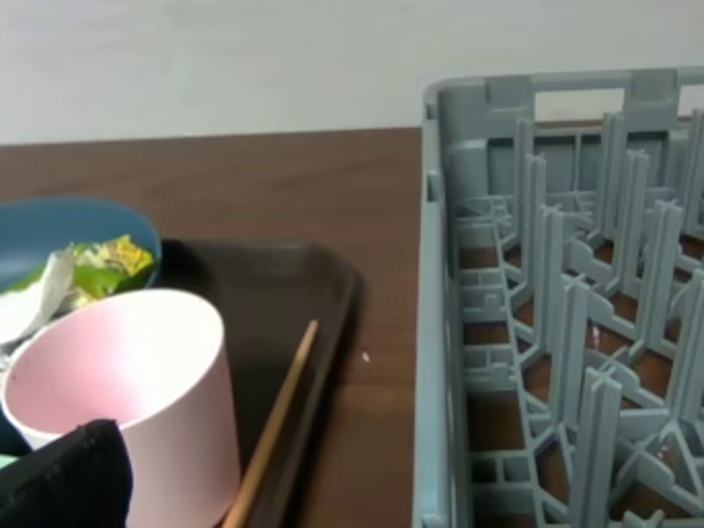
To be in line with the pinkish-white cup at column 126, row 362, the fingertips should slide 13.1 centimeters left.
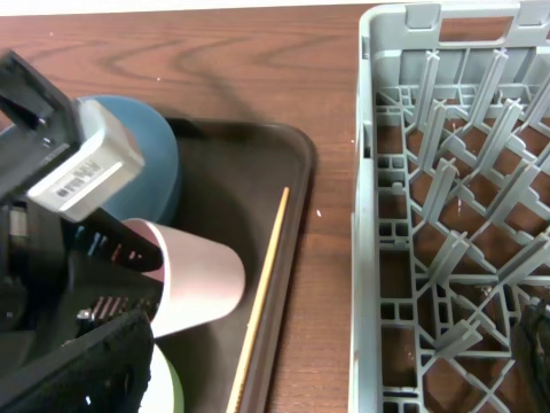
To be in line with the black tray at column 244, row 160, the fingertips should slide 8.3 centimeters left.
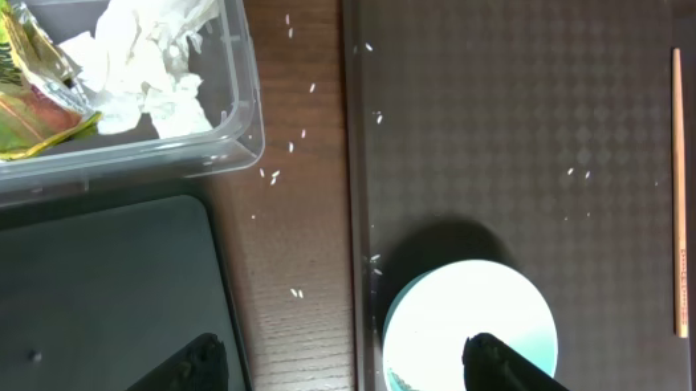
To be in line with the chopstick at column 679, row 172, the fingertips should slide 28.1 centimeters right.
